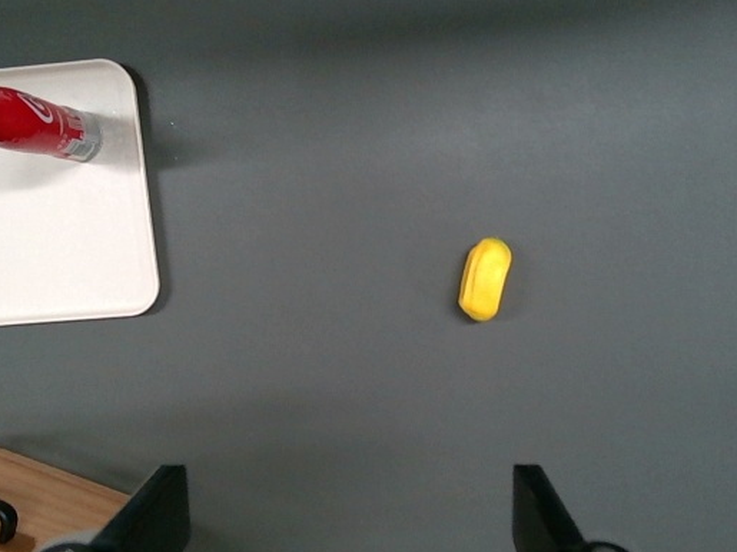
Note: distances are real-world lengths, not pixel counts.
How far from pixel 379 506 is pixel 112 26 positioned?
58.8 cm

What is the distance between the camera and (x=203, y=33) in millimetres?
569

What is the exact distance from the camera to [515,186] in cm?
57.2

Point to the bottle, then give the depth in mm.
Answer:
[9,120], 430 mm

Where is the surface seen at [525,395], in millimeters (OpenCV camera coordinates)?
(171, 130, 593)

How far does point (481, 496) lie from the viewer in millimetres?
607

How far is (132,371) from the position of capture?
2.003 ft

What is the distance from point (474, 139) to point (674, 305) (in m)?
0.28

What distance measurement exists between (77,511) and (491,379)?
45.7 cm

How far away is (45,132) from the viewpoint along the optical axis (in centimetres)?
46.7

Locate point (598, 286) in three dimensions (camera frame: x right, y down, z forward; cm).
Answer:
(24.4, 1.2, 57.8)

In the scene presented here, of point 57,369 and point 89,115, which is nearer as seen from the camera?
point 89,115

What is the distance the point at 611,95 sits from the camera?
1.833 ft

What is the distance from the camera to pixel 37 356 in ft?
2.01

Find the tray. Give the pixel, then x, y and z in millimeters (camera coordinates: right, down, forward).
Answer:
(43,250), at (-352, -27, 600)

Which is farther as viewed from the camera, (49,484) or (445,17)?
(49,484)

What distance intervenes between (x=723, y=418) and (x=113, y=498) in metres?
0.68

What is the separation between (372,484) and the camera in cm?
61.1
